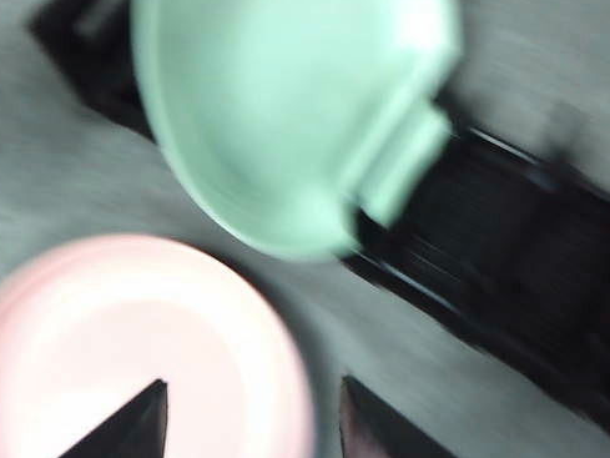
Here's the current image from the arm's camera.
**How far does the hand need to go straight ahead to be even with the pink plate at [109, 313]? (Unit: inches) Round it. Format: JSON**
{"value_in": 8}

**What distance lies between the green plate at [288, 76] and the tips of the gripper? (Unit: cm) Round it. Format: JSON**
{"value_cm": 23}

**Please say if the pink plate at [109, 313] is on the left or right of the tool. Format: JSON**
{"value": "left"}

